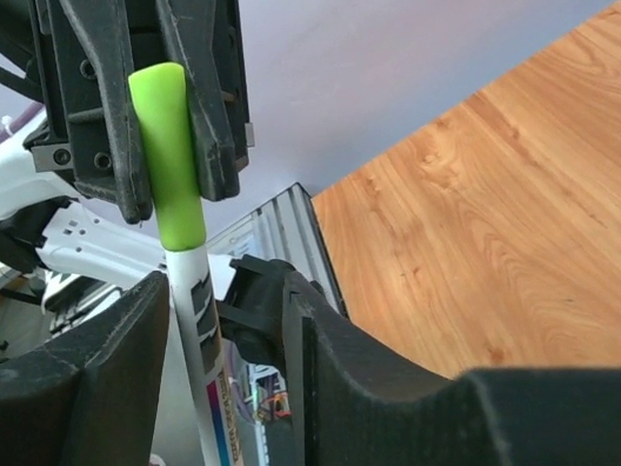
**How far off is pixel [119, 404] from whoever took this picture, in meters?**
about 0.084 meters

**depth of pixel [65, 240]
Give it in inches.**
about 18.0 inches

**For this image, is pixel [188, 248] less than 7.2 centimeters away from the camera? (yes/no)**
no

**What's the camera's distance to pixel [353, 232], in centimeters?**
about 65.5 centimeters

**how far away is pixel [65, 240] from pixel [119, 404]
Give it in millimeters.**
about 423 millimeters

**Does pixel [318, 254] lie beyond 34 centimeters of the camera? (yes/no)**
yes

